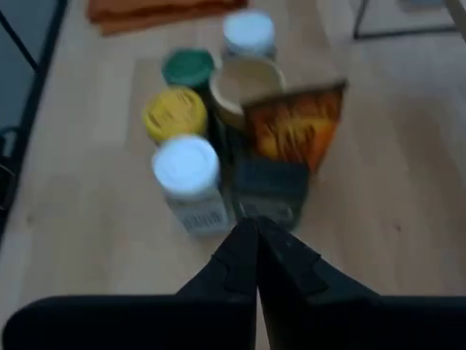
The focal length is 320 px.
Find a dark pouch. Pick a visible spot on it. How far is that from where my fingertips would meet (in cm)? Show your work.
Where the fingertips would meet: at (256, 230), depth ~ 10.9 cm
Dark pouch: at (294, 122), depth ~ 24.8 cm
Ahead = object depth - fingertip depth = 24.8 - 10.9 = 13.9 cm
Right of the fingertips ~ 4.4 cm
Down from the fingertips ~ -6.1 cm
Distance = sqrt(ahead**2 + right**2 + down**2) = sqrt(13.9**2 + 4.4**2 + (-6.1)**2) = 15.8 cm
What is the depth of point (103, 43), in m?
0.450
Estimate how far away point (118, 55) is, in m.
0.435
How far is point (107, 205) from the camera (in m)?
0.332
